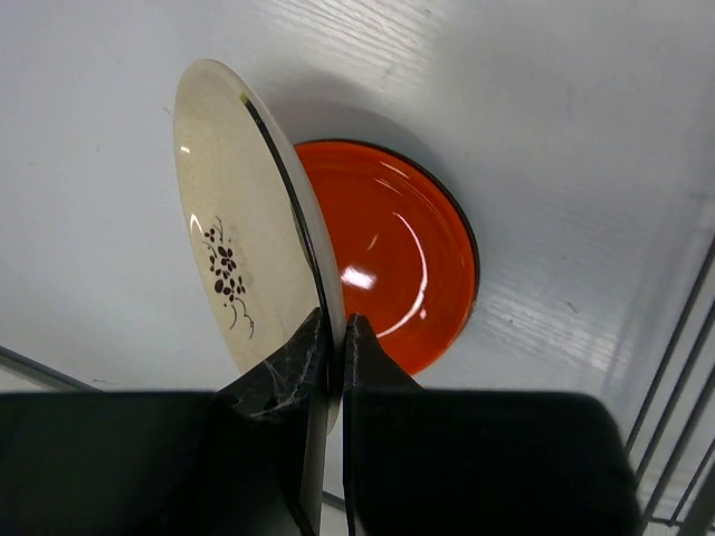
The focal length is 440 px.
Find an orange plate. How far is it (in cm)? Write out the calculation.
Position in the image: (400, 235)
Opposite edges: (370, 145), (435, 358)
Size in the image = √((435 − 370)² + (358 − 145)²) = 223 px
Physical size ≈ 12.9 cm
Distance from the camera = focal length × physical size ÷ size in the image = 440 × 12.9 ÷ 223 = 25.5 cm
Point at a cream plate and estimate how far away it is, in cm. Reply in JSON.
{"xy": [261, 246], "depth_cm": 19.4}
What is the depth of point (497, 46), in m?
0.203
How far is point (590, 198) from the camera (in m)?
0.223
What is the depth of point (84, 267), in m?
0.306
